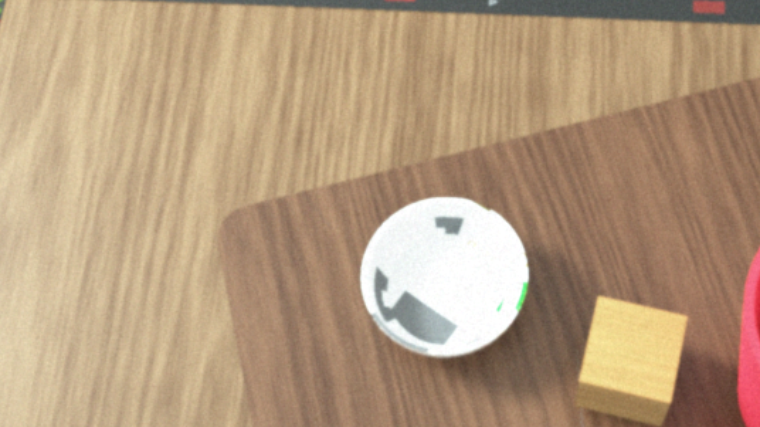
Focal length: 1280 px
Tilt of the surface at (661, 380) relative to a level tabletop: 0°
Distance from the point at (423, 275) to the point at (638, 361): 3.6 in
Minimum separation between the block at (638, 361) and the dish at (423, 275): 1.0 in
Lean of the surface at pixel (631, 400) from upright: 1°
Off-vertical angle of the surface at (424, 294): 90°
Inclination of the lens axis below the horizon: 66°
